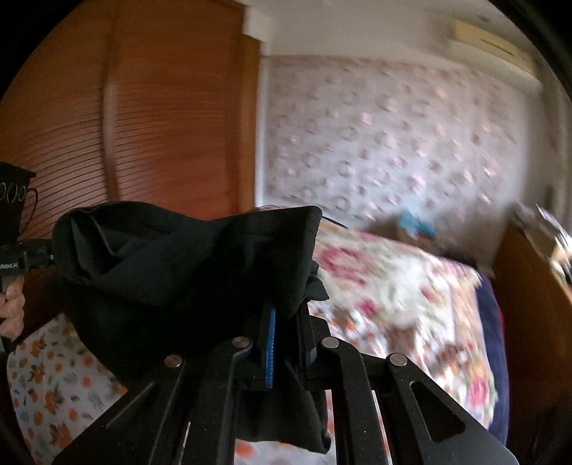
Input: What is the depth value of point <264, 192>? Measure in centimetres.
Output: ~223.7 centimetres
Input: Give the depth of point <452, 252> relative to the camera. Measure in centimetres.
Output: ~154.5 centimetres
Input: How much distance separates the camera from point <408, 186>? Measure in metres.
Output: ~1.577 metres
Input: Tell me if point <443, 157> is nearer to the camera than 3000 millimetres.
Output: yes
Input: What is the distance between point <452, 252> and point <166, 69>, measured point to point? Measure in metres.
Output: ~2.315 metres
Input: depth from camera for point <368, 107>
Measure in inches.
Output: ~57.3 inches
